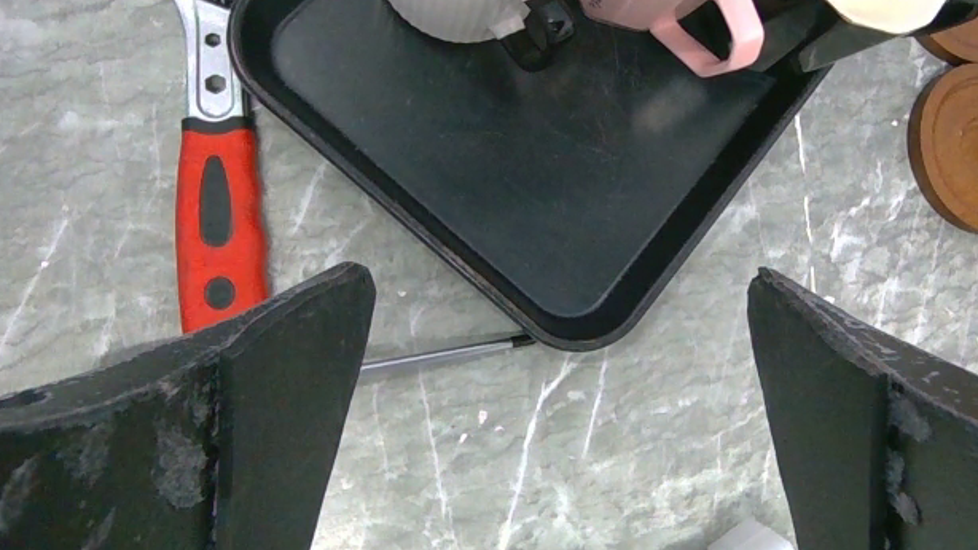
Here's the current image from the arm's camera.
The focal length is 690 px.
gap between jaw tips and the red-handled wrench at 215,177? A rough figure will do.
Roughly 22cm
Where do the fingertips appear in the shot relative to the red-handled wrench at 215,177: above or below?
Below
